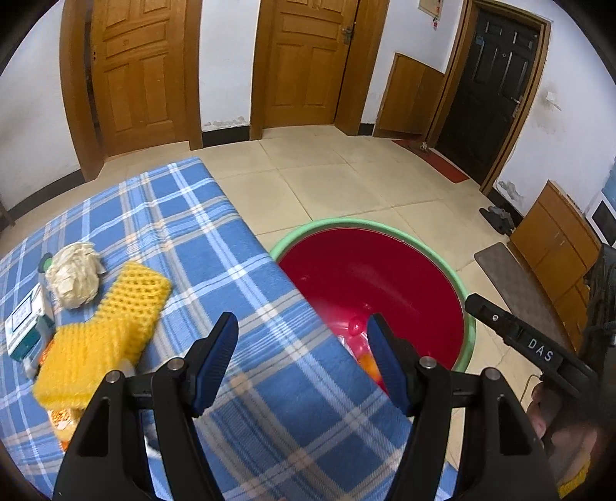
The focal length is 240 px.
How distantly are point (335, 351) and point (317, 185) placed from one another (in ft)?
3.997

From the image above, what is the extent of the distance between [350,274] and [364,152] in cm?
163.8

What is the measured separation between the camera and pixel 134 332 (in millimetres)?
133

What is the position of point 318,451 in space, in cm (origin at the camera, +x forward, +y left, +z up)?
(11.6, -0.9, -12.8)

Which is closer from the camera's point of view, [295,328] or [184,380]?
[184,380]

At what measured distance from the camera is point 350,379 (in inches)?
5.99

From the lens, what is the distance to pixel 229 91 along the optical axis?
48.57 inches

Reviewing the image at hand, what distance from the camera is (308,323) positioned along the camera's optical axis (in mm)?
179

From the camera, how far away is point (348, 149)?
1690 mm

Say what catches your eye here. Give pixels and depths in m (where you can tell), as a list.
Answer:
- yellow foam net (111, 332)
- worktop (238, 269): 0.203 m

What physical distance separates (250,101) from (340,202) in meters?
0.982

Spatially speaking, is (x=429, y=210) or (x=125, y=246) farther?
(x=429, y=210)

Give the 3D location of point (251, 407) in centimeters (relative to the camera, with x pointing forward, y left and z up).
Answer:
(13.2, 3.6, -10.1)

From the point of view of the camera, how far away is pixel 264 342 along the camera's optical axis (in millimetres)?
164

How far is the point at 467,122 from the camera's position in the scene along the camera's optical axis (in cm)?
171.0

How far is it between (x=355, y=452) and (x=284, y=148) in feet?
5.544

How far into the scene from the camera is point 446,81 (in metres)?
1.597

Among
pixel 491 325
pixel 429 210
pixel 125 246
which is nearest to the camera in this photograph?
pixel 491 325
